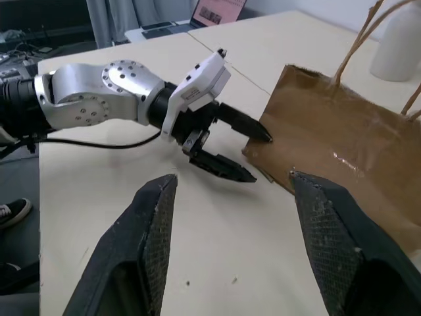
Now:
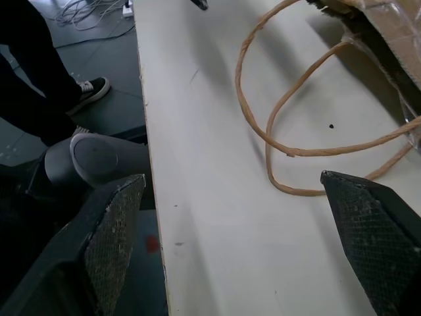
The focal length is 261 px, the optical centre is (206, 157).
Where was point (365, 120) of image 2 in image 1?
[217, 262]
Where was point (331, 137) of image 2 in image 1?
[194, 281]
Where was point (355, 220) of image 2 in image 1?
on the gripper
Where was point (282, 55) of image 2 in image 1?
hidden
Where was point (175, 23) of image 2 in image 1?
[78, 191]
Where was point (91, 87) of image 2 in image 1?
[8, 211]
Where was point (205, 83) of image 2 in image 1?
hidden
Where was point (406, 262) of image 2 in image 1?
on the gripper
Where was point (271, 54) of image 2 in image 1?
hidden
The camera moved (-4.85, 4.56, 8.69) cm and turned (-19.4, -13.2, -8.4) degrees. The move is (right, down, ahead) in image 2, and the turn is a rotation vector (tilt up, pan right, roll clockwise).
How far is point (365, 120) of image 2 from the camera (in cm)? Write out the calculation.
In image 1: (217, 262)
Lens distortion: small
Without the rotation = (217, 262) rotated by (19.4, 13.2, 8.4) degrees = (267, 175)
Parallax in x = 267 - 365 = -98 px
Pixels from centre = 267 - 206 = 61 px
Depth = (focal length * move right - pixels from centre * move ahead) / parallax = (261 * (-4.85) - 61 * 8.69) / (-98) = (-1265.85 - 530.09) / (-98) = -1795.94 / (-98) = 18.3 cm
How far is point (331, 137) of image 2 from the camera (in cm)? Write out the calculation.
In image 1: (194, 281)
Lens distortion: small
Without the rotation = (194, 281) rotated by (19.4, 13.2, 8.4) degrees = (243, 187)
Parallax in x = 243 - 331 = -88 px
Pixels from centre = 243 - 206 = 37 px
Depth = (focal length * move right - pixels from centre * move ahead) / parallax = (261 * (-4.85) - 37 * 8.69) / (-88) = (-1265.85 - 321.53) / (-88) = -1587.38 / (-88) = 18.0 cm
